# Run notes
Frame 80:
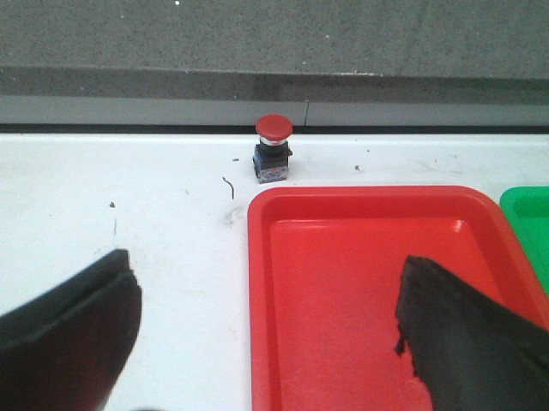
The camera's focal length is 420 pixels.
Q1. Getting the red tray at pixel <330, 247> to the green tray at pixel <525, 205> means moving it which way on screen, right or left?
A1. right

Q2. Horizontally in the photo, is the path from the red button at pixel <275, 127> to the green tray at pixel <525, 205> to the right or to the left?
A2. right

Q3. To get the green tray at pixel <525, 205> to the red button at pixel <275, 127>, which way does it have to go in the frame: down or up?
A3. up

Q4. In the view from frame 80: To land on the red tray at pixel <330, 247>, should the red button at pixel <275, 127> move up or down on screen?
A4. down

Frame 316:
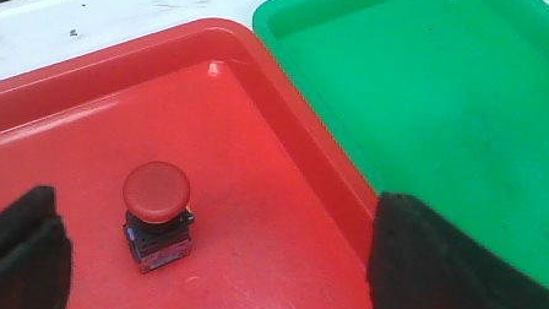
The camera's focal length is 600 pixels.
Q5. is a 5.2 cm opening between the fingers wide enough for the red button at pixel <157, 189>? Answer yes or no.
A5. Yes.

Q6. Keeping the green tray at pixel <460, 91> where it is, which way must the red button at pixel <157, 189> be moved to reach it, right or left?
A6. right

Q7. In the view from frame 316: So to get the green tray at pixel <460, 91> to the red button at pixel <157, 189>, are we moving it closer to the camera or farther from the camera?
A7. closer

